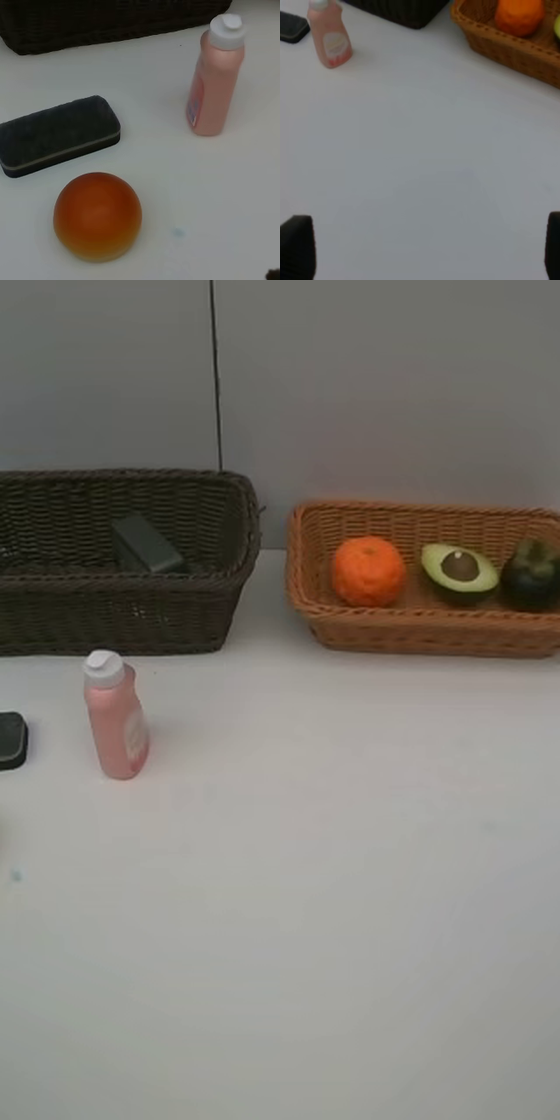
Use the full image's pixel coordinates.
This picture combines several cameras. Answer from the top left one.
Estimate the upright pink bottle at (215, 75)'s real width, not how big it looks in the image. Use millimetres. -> 36 mm
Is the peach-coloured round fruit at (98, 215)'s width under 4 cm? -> no
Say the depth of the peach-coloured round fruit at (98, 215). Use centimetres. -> 37.7 cm
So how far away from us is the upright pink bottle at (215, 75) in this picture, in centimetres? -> 41.8 cm
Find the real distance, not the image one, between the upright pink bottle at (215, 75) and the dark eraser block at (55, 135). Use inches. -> 5.7 in
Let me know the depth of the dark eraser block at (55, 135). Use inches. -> 18.0 in
